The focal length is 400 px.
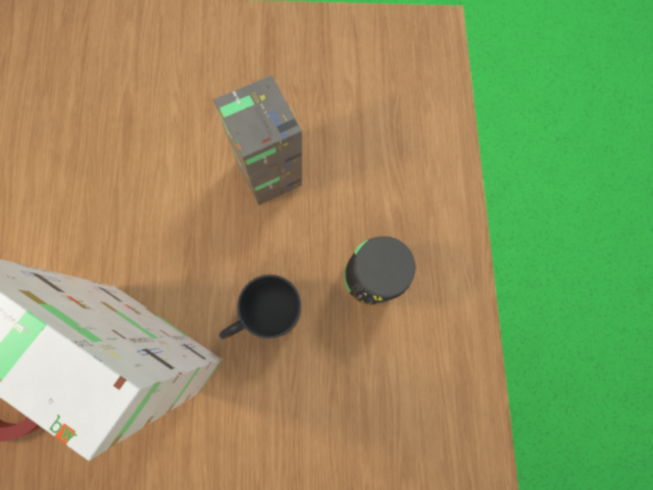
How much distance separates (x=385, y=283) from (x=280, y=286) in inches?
6.62

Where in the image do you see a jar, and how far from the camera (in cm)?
[380,271], 49.6 cm

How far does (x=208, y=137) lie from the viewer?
2.073 ft

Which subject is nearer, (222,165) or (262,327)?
(262,327)

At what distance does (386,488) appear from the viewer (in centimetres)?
54.3

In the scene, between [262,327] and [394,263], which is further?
[262,327]

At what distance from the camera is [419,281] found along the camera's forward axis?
1.986 feet

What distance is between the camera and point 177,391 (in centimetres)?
40.1

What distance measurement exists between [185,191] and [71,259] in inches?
7.32

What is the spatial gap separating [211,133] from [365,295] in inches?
13.95

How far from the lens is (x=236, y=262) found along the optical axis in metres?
0.594

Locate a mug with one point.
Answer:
(266, 308)

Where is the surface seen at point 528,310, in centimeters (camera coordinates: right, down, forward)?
(62.6, 20.4, 125.1)

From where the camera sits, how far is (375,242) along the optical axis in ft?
1.652

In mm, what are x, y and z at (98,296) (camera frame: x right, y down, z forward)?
(-257, 58, 454)

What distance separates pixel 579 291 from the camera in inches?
50.18

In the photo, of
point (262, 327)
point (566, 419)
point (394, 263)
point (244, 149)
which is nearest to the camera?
point (244, 149)

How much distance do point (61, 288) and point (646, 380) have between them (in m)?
1.536

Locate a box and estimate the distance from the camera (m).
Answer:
(262, 138), 0.449 m

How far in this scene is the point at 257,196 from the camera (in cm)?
57.5
